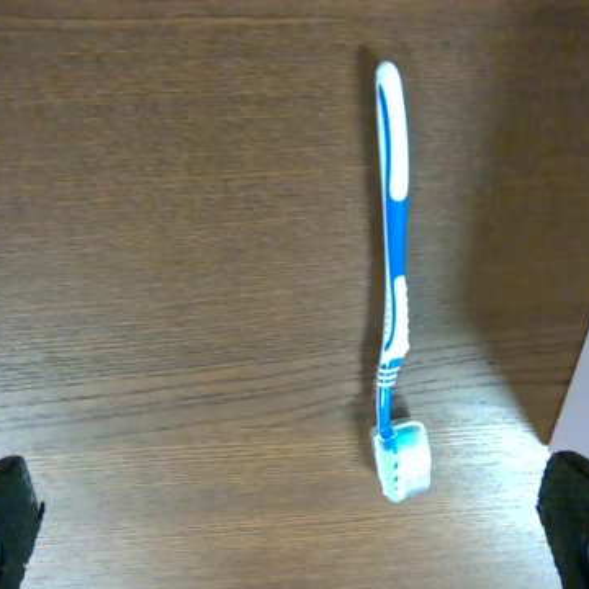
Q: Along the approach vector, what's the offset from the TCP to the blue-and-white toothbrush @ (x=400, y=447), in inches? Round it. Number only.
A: 4
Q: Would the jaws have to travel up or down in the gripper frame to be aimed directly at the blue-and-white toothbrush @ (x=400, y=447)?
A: down
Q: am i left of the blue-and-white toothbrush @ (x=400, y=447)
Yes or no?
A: yes
